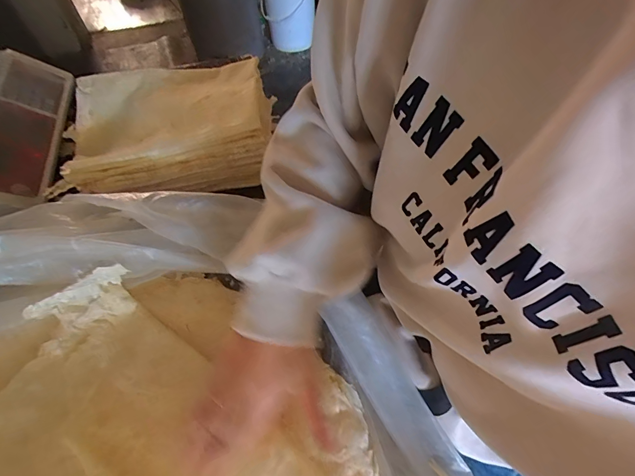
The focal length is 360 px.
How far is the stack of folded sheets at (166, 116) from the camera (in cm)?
54.0
